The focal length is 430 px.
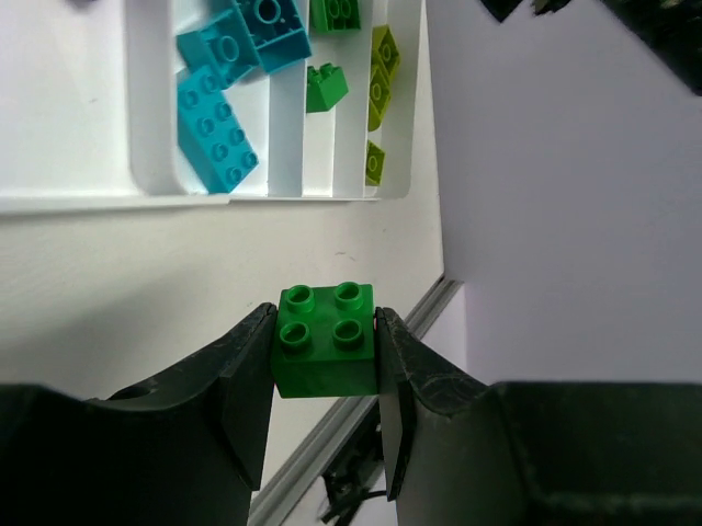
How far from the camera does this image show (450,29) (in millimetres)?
525

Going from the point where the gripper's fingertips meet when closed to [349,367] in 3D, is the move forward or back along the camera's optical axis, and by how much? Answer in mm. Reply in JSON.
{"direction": "back", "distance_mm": 26}

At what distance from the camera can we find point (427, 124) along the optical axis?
520 millimetres

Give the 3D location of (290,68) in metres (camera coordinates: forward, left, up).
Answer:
(0.281, 0.035, 0.131)

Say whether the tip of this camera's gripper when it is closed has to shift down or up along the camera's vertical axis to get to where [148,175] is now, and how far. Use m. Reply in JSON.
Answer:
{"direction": "up", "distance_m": 0.063}

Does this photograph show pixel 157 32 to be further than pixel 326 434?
No

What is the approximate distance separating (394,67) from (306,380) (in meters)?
0.344

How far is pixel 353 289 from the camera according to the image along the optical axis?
141 mm

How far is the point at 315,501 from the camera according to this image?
0.413m

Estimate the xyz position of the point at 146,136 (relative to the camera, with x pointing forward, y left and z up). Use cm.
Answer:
(21.0, 9.6, 6.4)

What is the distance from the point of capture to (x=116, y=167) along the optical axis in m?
0.217

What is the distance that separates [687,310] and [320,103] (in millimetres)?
531

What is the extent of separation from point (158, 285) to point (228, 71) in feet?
0.421

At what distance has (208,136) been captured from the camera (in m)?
0.234

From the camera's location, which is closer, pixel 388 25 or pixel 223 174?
pixel 223 174

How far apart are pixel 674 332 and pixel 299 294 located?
61.3cm

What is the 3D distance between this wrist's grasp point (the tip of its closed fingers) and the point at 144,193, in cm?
13.5

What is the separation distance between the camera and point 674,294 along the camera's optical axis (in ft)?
1.747

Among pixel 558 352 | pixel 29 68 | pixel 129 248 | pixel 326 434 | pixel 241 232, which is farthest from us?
pixel 558 352

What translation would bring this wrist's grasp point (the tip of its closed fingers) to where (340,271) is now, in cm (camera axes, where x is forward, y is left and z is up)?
(25.6, -0.3, 1.3)

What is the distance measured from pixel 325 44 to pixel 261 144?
4.25 inches

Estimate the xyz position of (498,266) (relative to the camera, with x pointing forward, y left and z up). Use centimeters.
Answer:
(64.8, -23.5, 0.1)

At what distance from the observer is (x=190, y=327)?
27.1 cm

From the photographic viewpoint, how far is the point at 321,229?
1.223 feet

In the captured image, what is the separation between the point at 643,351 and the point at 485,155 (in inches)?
13.73

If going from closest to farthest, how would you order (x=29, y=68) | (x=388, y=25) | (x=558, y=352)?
(x=29, y=68)
(x=388, y=25)
(x=558, y=352)

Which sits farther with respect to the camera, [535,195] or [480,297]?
[480,297]
